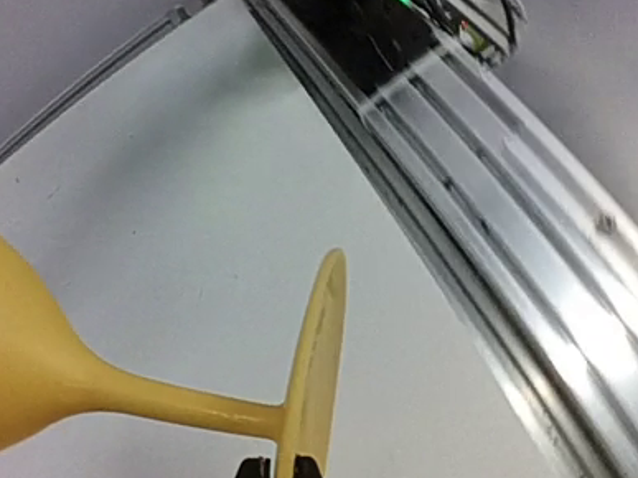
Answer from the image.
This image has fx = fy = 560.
Locate an aluminium rail with one point. Return JSON.
=> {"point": [546, 304]}
distance from camera to the surface at 480,460? [centimetres] A rough figure will do. Return JSON.
=> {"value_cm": 29}
How far is the surface at 312,262 from me, looking through this camera? [centimetres] A rough figure will do. Return JSON.
=> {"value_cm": 38}
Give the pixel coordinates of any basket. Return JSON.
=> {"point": null}
